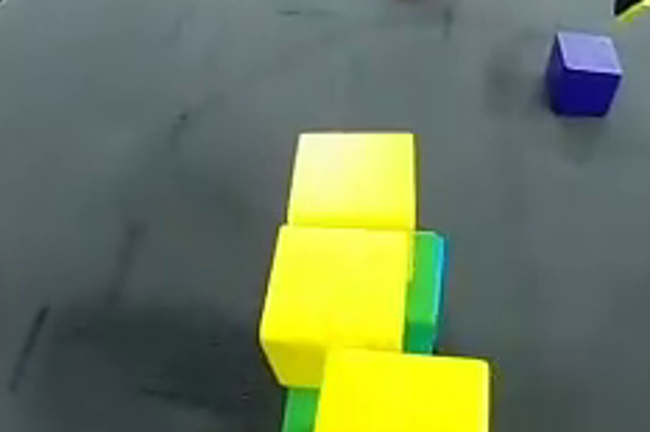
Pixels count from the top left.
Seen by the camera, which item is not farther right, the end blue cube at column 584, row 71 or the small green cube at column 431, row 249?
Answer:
the small green cube
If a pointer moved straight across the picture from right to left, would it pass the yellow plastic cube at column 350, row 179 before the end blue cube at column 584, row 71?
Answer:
no
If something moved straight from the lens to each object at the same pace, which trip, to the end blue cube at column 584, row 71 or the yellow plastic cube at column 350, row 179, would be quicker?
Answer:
the yellow plastic cube
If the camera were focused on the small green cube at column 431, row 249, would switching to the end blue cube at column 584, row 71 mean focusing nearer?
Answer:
no
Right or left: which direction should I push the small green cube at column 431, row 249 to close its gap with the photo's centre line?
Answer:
left
